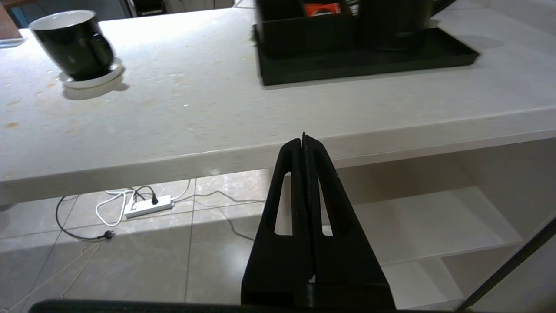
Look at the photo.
1. At what distance from the camera does the surface at (363,181) appear in centimetres? Answer in a sentence.
It's 77.9 cm away.
2. At what distance from the camera does the surface at (222,35) appear in centimetres? Answer in a sentence.
It's 60.3 cm away.
3. At what distance from the camera does the surface at (361,124) appear in centimetres? Answer in a sentence.
It's 35.1 cm away.
4. At what distance from the camera does the surface at (398,82) appear in centimetres? Answer in a sentence.
It's 42.1 cm away.
5. At what distance from the camera does the surface at (117,244) appear in centimetres? Answer in a sentence.
It's 119.5 cm away.
6. At what distance from the camera does the surface at (316,55) appear in centimetres? Answer in a sentence.
It's 49.7 cm away.
7. From this vantage point, how far off is the surface at (230,229) in centimetres? Tell me briefly.
Close to 122.1 cm.
8. Now find how far the surface at (398,82) is from the surface at (361,124). In centimetres, please. Tell me briefly.
About 12.7 cm, straight-line.
